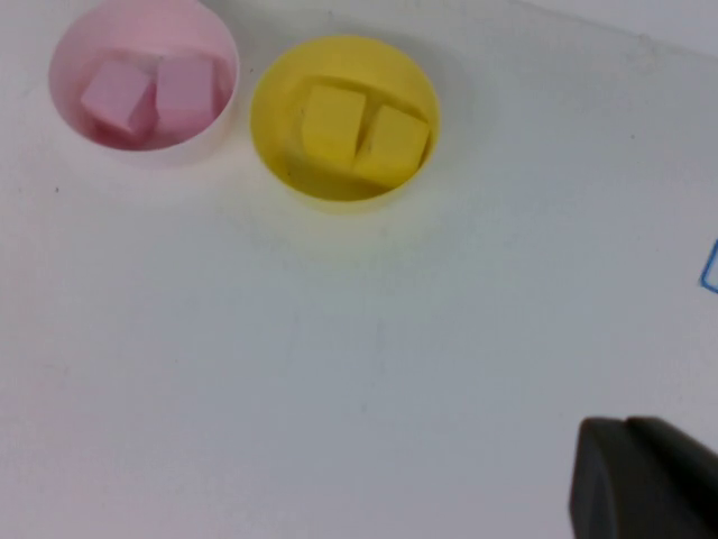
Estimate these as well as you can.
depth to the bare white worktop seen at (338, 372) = 17 inches
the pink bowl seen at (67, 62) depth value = 17 inches
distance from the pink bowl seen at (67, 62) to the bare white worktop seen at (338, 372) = 11 inches
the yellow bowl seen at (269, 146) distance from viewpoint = 18 inches
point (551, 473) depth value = 16 inches
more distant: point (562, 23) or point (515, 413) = Point (562, 23)
